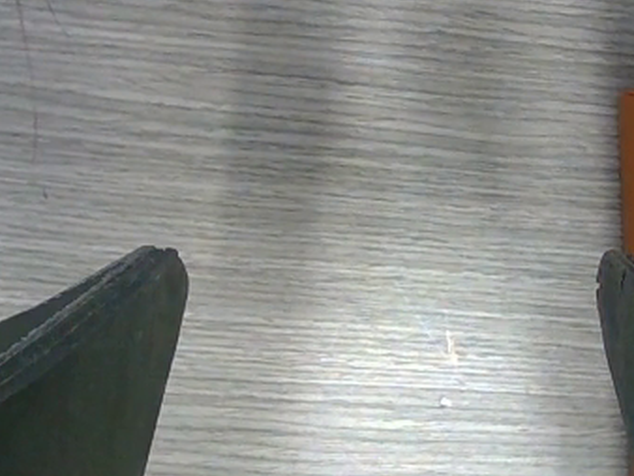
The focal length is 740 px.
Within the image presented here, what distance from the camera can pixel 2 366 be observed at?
3.62 inches

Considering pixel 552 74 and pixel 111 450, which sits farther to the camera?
pixel 552 74

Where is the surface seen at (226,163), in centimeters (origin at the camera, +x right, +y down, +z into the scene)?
(-2.5, -2.1, 21.1)

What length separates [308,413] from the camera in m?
0.229

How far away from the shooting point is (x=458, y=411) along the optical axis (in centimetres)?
22.9

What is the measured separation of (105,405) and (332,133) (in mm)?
113

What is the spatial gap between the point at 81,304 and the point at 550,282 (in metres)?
0.149

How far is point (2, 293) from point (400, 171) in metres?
0.117

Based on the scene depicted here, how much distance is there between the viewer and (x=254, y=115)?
0.208 m

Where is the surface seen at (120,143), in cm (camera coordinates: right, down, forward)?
(-5.4, -2.7, 21.0)

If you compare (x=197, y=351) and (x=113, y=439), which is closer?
(x=113, y=439)

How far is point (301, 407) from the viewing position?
22.9 cm

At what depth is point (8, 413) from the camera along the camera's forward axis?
0.089 metres

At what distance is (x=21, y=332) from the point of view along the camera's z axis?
0.340 feet

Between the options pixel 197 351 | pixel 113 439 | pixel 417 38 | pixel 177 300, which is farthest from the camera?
pixel 197 351

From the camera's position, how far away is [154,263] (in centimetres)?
13.9

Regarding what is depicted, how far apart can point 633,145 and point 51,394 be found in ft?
0.536

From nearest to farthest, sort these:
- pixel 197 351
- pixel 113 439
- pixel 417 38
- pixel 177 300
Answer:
pixel 113 439
pixel 177 300
pixel 417 38
pixel 197 351

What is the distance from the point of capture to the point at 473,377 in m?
0.226

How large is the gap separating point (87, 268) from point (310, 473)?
0.298 ft

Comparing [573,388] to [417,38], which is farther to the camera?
[573,388]

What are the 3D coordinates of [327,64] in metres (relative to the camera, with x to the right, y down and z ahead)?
(0.003, -0.049, 0.204)

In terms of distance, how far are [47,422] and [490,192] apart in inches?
5.76
